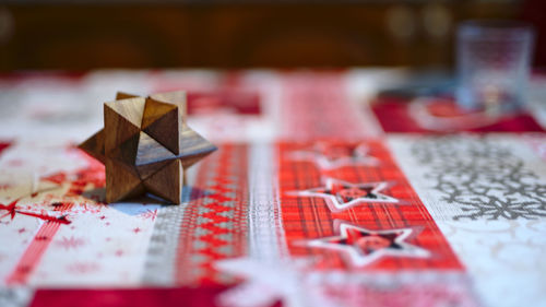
Operator: What's the camera's distance to the drinking glass? Measure in inches. No need to be exact.
Robot: 32 inches
Operator: Determine whether the geometric wooden star @ [146, 145] is positioned at a distance of less than 11 inches from the camera.
Robot: No
Operator: Give me the range from the camera to the surface at [236, 243]. Measure in inches. No need to be exact.
Robot: 19 inches
Operator: Say the depth of the surface at [408, 247]. Measure in inches. No need to be exact.
Robot: 19 inches
Operator: How far from the camera would you say the surface at [208, 208] is? Measure in inches. No need to be exact.
Robot: 21 inches
Operator: Distance of the surface at [245, 233] from the lens? Measure in inches. No need to be exact.
Robot: 20 inches
